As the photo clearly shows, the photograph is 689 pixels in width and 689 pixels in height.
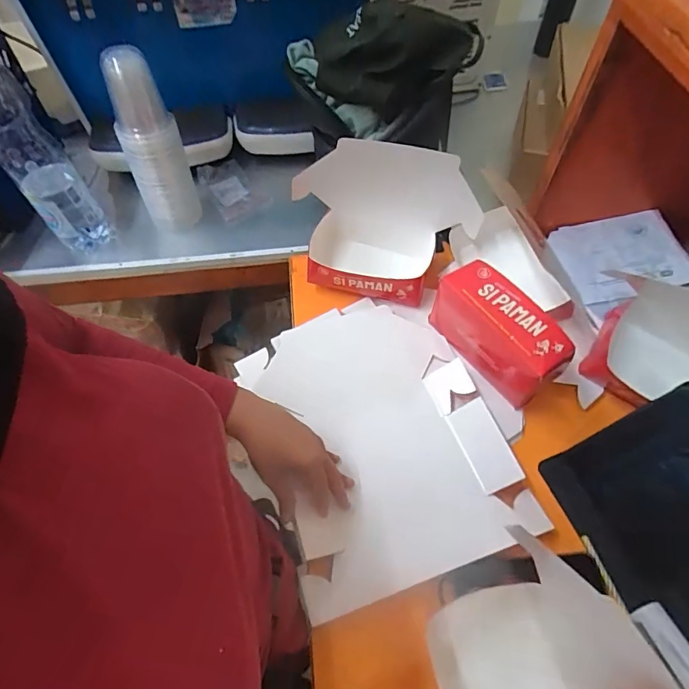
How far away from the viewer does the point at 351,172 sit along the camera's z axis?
0.63m

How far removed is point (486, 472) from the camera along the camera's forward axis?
1.801 feet

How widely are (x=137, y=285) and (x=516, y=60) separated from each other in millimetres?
950

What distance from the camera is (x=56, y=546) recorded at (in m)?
0.21

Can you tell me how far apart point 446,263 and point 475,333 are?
0.20 meters

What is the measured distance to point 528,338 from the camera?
0.52 meters

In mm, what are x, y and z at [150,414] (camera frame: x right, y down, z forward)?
(-124, 44, 283)

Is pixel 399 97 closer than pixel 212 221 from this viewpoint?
Yes

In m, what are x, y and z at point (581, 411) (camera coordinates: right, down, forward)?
(0.322, 0.092, 0.606)

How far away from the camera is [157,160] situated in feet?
2.30

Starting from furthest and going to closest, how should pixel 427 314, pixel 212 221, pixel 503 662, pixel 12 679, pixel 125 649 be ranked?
pixel 212 221 → pixel 427 314 → pixel 503 662 → pixel 125 649 → pixel 12 679

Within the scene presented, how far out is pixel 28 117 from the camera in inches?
24.30

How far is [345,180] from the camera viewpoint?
64.7cm

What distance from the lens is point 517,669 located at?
0.44 m

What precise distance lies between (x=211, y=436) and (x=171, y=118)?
0.58 meters

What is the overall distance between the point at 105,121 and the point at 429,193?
0.57m

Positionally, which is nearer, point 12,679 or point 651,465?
point 12,679

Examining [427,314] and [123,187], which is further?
[123,187]

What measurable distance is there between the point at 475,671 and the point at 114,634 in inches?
15.93

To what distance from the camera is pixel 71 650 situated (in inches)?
7.52

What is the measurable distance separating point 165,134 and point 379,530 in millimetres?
647

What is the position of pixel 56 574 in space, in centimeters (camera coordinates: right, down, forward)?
(-13.1, 10.4, 20.2)

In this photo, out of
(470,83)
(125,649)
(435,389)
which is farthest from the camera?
(470,83)
